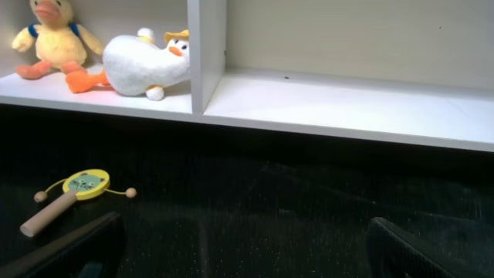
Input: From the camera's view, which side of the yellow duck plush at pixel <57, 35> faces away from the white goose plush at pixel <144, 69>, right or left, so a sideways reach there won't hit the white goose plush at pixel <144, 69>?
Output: left
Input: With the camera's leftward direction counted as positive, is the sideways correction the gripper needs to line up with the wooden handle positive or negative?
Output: positive
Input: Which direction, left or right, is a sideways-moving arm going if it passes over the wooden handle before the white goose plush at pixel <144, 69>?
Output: right
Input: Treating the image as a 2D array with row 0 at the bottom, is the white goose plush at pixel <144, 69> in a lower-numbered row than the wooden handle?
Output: no
